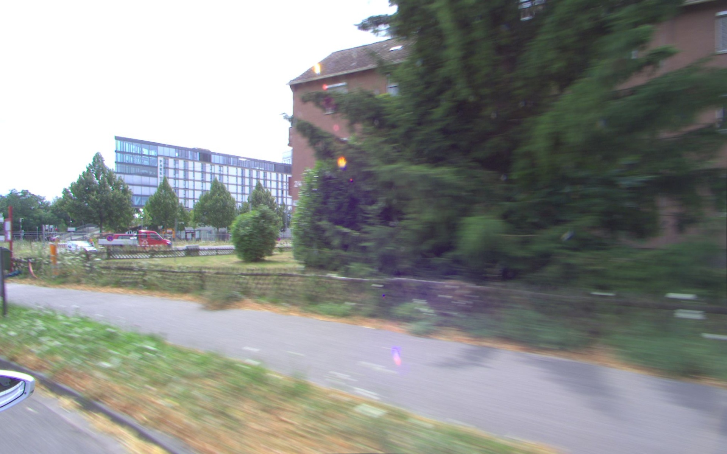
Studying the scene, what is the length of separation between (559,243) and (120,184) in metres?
72.1

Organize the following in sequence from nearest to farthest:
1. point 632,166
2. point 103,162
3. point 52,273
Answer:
1. point 632,166
2. point 52,273
3. point 103,162

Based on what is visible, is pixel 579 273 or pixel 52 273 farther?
pixel 52 273

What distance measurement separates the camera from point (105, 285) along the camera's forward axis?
10151 mm

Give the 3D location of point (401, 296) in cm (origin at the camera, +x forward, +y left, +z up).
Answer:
(607, -61, -99)

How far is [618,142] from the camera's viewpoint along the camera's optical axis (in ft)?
19.5

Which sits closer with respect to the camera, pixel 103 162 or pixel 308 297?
pixel 308 297

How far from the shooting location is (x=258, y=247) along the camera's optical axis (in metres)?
16.7

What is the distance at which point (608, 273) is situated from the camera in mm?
5439

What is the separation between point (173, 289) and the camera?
889 cm

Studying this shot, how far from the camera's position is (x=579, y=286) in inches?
215

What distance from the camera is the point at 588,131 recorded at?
17.5 ft

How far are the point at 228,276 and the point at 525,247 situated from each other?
20.0ft

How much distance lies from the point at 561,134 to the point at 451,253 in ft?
9.08

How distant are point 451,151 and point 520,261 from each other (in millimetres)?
2960

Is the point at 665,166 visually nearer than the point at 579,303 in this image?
No

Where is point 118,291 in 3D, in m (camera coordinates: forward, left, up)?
(9.49, 6.26, -1.40)

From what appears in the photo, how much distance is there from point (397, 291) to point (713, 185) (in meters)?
6.26

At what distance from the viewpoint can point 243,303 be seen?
7328mm

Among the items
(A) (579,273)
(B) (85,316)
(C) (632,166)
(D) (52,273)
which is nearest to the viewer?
(A) (579,273)

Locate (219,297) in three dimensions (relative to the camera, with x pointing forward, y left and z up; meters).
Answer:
(7.28, 2.82, -1.20)

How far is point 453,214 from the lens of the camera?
599 centimetres

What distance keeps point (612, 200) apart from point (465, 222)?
4060 mm
